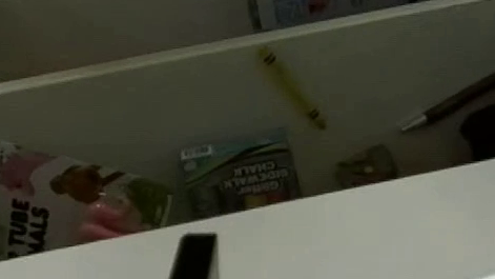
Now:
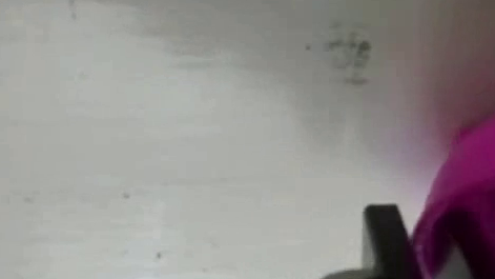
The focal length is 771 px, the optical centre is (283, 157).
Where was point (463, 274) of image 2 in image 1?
on the gripper
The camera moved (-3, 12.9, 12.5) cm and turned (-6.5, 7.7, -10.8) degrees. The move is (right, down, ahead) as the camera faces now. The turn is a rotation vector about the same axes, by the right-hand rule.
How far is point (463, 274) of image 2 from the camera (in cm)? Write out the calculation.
In image 1: it moves with the camera, so can't triangulate
Estimated depth ~ 14.8 cm
